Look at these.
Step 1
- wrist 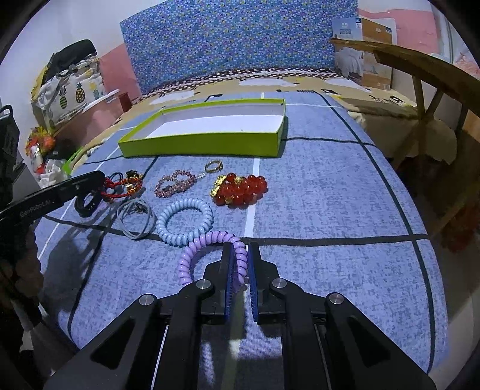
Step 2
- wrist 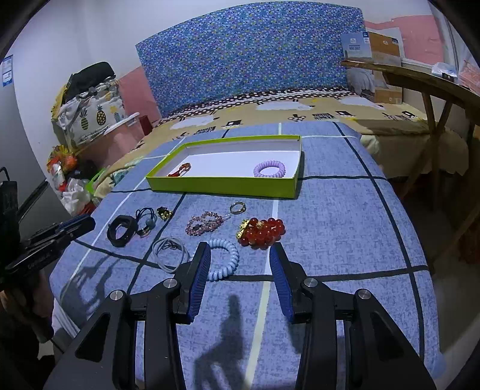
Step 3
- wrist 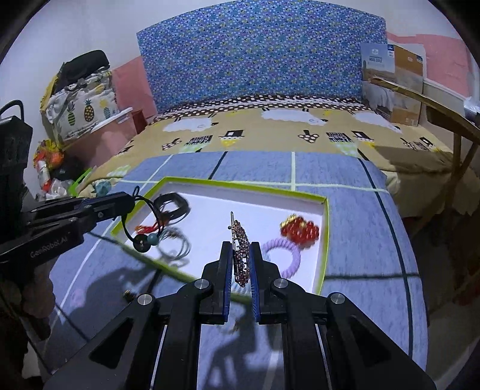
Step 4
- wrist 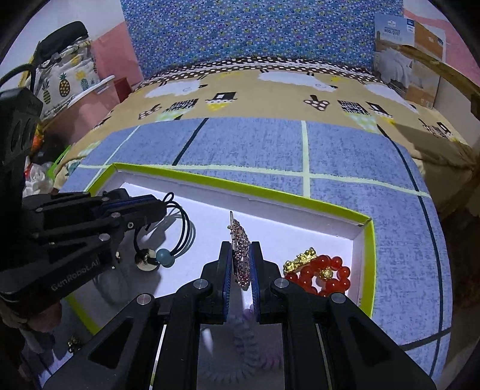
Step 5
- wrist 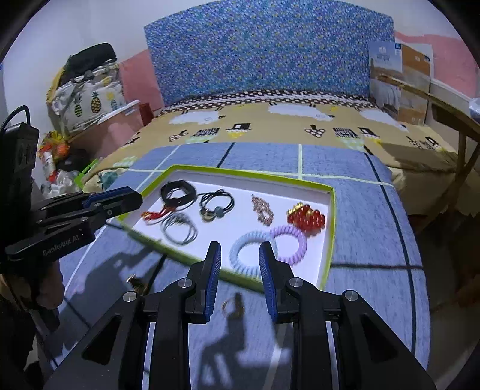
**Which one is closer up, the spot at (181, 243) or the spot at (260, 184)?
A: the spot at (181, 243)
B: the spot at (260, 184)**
A

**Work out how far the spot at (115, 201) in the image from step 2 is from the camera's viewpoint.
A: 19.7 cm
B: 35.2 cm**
B

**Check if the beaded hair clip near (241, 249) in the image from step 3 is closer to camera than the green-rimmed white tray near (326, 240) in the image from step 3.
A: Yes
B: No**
A

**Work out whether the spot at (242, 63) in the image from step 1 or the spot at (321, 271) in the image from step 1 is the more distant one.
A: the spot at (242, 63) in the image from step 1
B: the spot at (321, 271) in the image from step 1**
A

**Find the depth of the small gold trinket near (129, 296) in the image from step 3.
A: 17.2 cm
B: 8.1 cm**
A

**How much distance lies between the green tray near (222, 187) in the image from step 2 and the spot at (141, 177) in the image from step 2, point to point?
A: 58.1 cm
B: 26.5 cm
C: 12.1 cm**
B

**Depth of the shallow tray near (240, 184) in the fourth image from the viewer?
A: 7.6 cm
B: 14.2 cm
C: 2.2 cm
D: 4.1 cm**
B

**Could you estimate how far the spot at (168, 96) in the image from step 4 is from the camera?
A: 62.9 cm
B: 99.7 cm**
A

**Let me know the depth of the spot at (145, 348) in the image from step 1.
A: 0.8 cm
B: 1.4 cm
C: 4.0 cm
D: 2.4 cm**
C

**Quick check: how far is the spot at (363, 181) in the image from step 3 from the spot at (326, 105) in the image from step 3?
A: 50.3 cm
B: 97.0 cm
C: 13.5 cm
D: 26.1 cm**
B

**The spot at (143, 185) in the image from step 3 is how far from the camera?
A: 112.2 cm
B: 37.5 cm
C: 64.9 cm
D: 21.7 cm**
B

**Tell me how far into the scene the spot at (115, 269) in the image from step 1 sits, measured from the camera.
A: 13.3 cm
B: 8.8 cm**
A

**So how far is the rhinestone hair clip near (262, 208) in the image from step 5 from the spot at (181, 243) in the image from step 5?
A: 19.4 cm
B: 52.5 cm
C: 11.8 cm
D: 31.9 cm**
C

